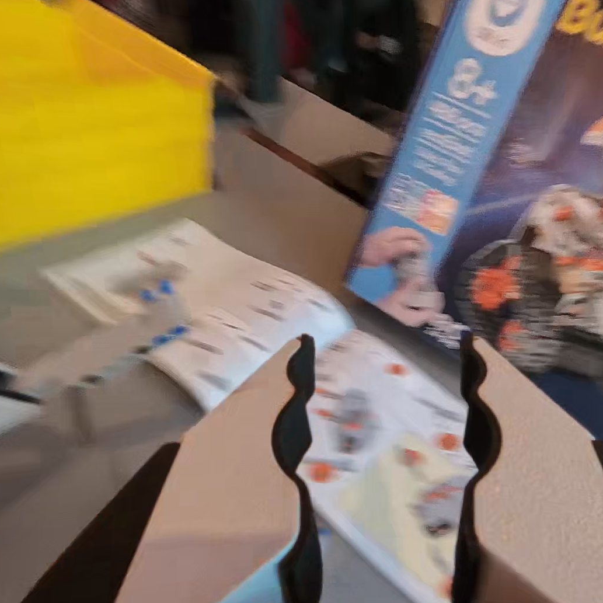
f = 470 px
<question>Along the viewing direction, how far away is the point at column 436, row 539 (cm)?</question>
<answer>roughly 22.7 cm</answer>
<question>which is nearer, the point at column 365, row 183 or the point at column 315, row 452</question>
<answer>the point at column 315, row 452</answer>
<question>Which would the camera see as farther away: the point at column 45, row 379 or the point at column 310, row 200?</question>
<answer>the point at column 310, row 200</answer>
